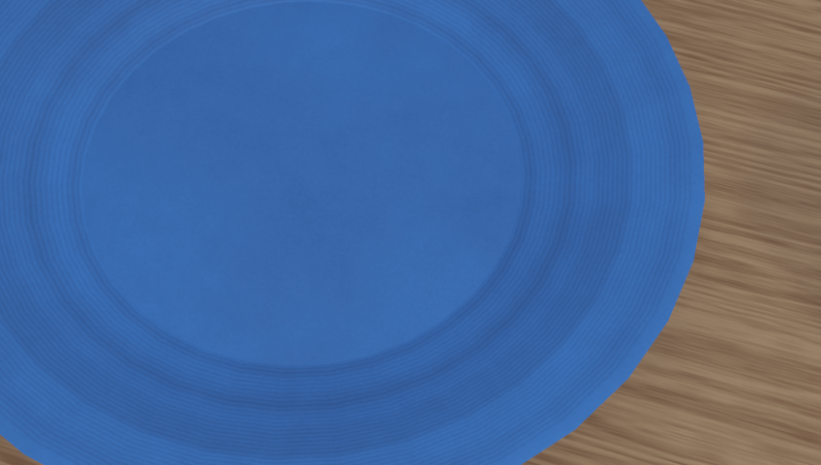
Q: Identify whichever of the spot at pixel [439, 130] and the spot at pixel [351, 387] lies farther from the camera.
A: The spot at pixel [439, 130].
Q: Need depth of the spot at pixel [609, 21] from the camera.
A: About 29.0 cm.
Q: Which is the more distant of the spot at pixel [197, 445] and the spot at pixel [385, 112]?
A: The spot at pixel [385, 112].
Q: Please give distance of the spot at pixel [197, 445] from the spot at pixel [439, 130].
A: About 10.6 cm.
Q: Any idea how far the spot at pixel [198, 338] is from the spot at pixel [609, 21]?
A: About 13.5 cm.
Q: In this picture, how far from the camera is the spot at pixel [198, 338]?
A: About 25.4 cm.
